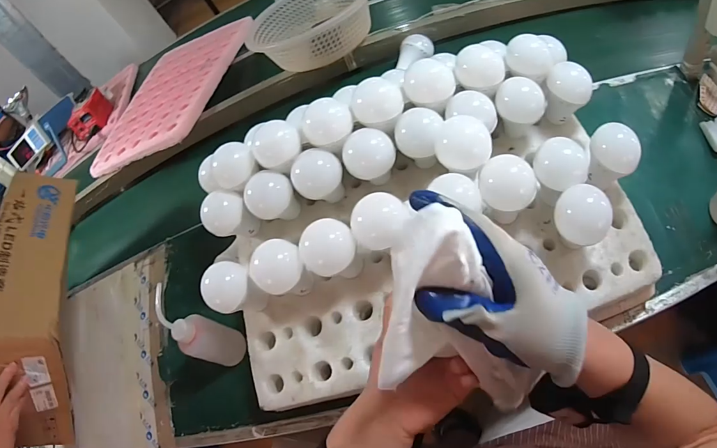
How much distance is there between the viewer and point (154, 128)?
2.545ft

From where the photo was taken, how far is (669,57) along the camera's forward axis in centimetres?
59.8

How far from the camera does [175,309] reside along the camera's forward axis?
26.38 inches

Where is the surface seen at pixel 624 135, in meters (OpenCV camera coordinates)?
(0.318, -0.115, 0.387)

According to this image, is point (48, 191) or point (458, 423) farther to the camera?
point (458, 423)

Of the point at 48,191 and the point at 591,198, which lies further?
the point at 48,191

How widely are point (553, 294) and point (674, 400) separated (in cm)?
16.3

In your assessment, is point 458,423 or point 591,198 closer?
point 591,198

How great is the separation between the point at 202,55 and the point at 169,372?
0.816 meters

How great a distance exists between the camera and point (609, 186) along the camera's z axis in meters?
0.440

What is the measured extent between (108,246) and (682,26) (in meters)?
1.580

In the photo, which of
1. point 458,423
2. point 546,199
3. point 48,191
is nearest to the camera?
point 546,199

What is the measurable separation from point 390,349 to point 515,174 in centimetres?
26.6

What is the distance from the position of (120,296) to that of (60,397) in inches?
11.61

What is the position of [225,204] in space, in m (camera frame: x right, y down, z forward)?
(-0.184, -0.029, 0.522)

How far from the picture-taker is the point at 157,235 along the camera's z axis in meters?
0.900

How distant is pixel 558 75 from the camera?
0.453m

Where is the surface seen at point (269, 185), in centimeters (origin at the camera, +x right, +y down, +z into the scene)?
(-11.6, -5.1, 50.6)

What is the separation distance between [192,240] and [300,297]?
0.329 m

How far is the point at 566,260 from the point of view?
0.427 m

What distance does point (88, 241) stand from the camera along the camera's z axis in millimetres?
914

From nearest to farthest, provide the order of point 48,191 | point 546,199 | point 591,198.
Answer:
point 591,198, point 546,199, point 48,191

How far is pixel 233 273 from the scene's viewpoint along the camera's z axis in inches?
18.60
